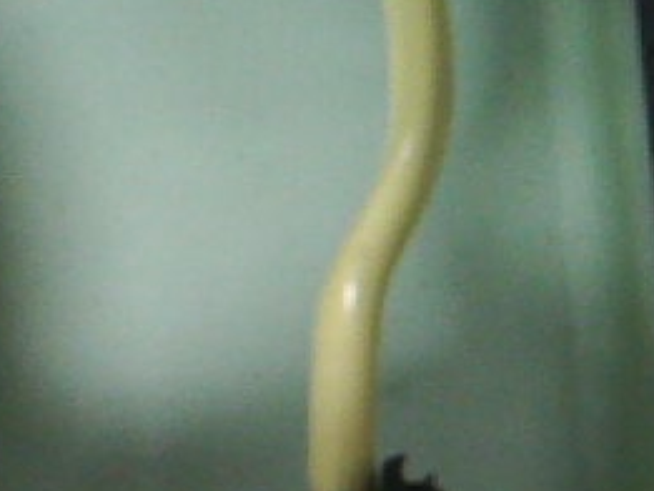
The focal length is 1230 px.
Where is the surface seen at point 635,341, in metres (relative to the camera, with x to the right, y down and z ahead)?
(0.038, 0.012, 0.151)

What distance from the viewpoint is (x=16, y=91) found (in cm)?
15.9

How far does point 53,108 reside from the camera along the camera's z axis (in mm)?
158

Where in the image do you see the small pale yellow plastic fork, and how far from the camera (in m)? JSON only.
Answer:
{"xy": [387, 186], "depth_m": 0.128}

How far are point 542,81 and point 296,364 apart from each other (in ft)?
0.156

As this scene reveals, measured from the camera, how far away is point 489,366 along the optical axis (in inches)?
6.12

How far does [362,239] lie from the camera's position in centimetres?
12.7

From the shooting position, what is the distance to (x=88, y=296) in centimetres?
15.7

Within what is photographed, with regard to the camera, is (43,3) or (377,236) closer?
(377,236)

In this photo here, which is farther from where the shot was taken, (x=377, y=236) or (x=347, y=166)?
(x=347, y=166)

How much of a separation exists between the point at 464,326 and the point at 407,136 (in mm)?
35

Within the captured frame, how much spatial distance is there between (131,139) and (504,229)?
0.161 ft

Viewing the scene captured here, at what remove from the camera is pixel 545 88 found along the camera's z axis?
6.18 inches

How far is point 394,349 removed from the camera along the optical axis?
15.6 cm

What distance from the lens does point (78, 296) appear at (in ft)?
0.515

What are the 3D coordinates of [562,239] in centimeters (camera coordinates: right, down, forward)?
(3.0, -0.1, 15.6)

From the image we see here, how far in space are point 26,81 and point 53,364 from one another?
3.7cm
